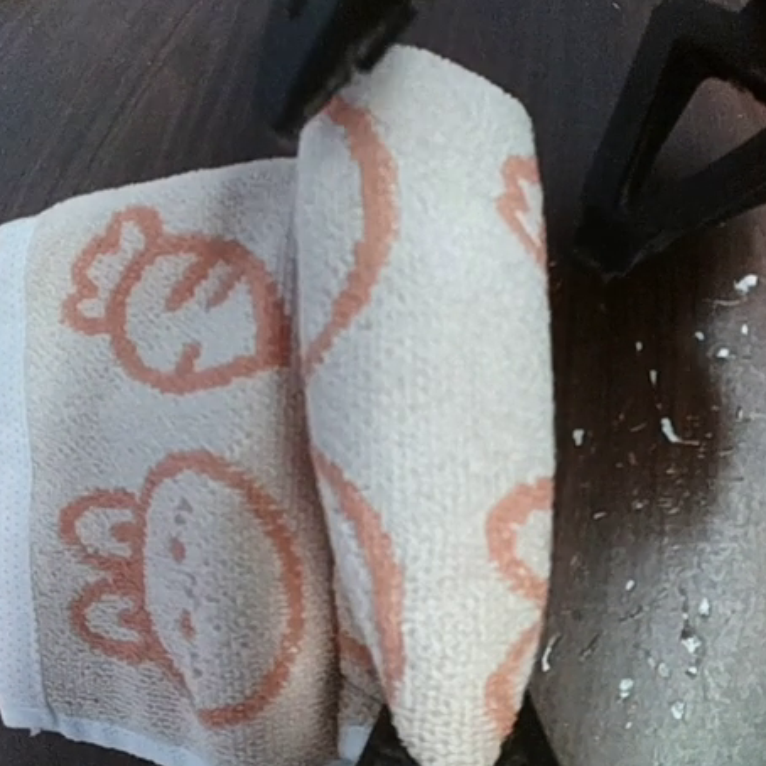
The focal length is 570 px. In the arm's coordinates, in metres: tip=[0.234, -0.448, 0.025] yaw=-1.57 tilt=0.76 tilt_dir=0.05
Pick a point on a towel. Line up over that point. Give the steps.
Towel: pixel (264, 527)
Where the gripper would land: (459, 696)
Error right in the picture ≈ -0.034 m
Error up in the picture ≈ 0.030 m
Picture right, in the arm's axes = (cos(yaw), sin(yaw)) = (cos(-1.57), sin(-1.57)) = (0.001, -1.000)
Picture up, in the arm's axes = (-sin(yaw), cos(yaw)) = (1.000, 0.001)
Move = error right × picture right + error up × picture up = -0.034 × (0.001, -1.000) + 0.030 × (1.000, 0.001) = (0.030, 0.034) m
Goal = tip + move = (0.234, -0.448) + (0.030, 0.034) = (0.264, -0.414) m
Distance to move = √(0.030² + 0.034²) = 0.045 m
Already lined up (within 0.02 m)? 0.045 ≥ 0.02, so no
